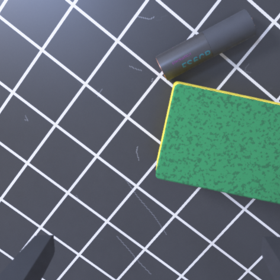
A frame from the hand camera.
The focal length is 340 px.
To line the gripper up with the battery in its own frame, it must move seven centimetres up.
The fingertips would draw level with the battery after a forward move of twelve centimetres.
